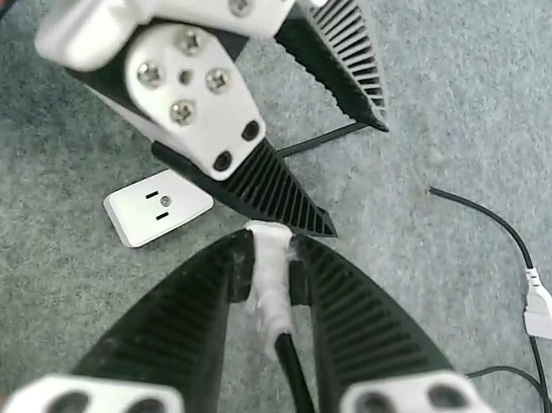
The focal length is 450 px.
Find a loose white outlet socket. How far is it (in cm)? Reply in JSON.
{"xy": [158, 211], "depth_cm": 22.9}
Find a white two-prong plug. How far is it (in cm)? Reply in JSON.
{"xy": [271, 279], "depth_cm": 12.1}
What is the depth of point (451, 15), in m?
0.380
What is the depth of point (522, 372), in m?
0.374
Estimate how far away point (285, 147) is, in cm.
29.1
